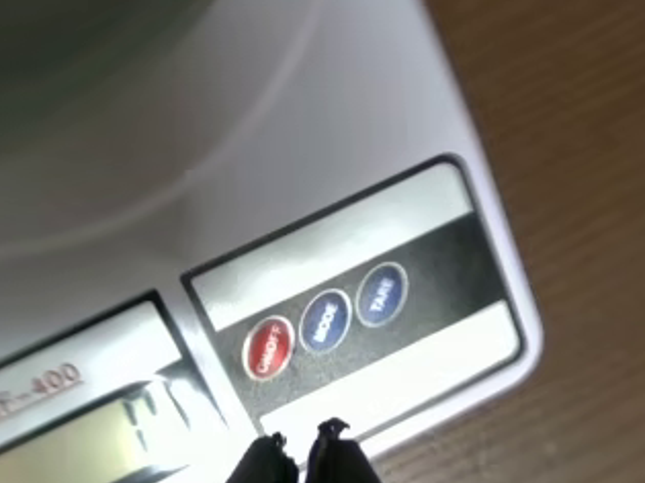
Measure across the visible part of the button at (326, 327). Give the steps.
Real size ≈ 1.4 cm
Edge pixels: (326, 291), (326, 348)
Size in pixels = 348 − 291 = 57 px
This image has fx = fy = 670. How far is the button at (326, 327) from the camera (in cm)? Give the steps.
Depth = focal length × real size / size in pixels = 670 × 1.4 / 57 = 16.5 cm
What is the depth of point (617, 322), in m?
0.184
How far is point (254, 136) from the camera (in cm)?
14.2
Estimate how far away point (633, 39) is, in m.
0.177
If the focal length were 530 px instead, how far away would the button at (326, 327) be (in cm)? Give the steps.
Depth = focal length × real size / size in pixels = 530 × 1.4 / 57 = 13.0 cm
